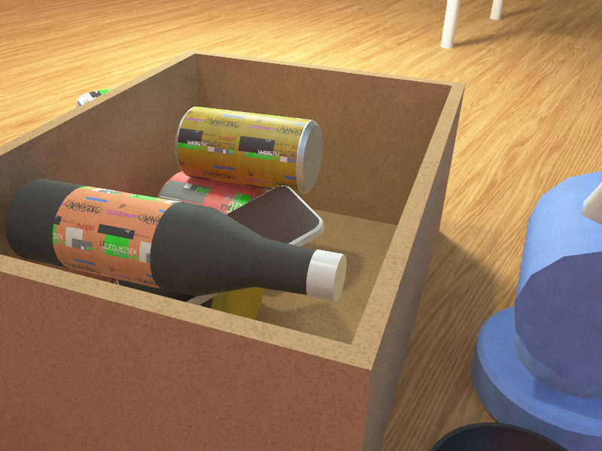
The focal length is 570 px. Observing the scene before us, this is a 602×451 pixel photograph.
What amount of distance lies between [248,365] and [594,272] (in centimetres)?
21.1

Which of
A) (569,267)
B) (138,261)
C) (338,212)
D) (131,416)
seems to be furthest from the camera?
(338,212)

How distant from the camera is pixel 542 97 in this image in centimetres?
104.2

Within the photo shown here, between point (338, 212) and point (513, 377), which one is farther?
point (338, 212)

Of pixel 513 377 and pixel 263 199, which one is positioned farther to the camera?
pixel 263 199

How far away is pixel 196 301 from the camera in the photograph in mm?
394

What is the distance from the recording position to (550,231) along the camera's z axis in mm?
373

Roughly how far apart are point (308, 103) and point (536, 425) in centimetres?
37.7

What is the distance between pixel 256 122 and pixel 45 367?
0.874 ft

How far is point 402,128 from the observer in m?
0.587

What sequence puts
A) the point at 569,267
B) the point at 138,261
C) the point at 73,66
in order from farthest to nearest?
the point at 73,66
the point at 138,261
the point at 569,267

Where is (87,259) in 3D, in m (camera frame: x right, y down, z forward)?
(-0.141, 0.023, 0.377)

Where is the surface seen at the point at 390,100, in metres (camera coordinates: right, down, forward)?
(0.090, -0.127, 0.577)

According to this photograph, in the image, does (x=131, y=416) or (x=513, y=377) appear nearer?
(x=131, y=416)

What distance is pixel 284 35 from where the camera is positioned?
138.3cm

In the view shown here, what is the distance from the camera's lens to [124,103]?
519mm

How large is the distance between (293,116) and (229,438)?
40.3 cm

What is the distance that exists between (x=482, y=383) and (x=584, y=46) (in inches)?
47.76

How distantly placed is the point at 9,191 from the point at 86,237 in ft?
0.282

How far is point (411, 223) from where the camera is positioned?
13.05 inches

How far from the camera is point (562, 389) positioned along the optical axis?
400 millimetres

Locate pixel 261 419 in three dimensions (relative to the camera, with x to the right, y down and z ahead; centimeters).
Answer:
(-1.9, 9.3, 27.3)

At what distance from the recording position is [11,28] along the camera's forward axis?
1384mm
